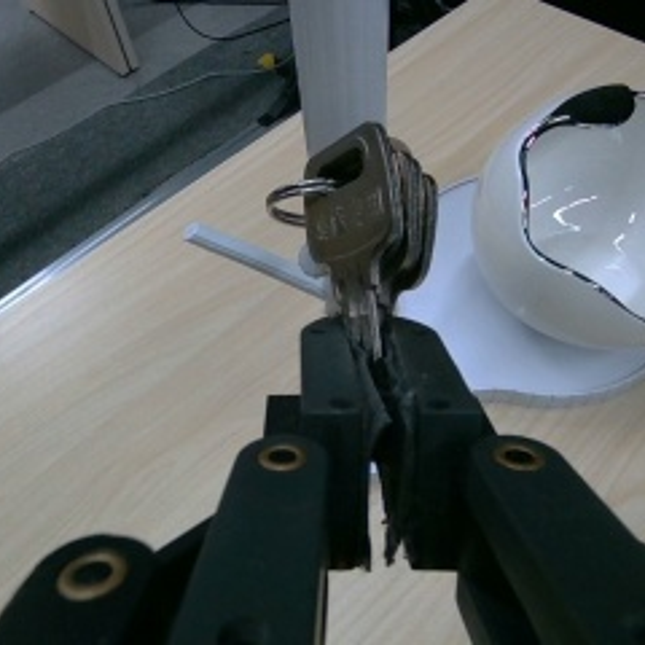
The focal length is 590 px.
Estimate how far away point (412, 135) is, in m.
0.448
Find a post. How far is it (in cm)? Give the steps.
Position in the image: (339, 65)
Edge pixels: (299, 77), (385, 77)
Apparent size = 385 - 299 = 86 px
Physical size: about 1.7 cm
Distance from the camera = focal length * physical size / apparent size = 590 * 1.7 / 86 = 11.7 cm
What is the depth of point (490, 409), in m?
0.324
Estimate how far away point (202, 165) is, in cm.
143.7
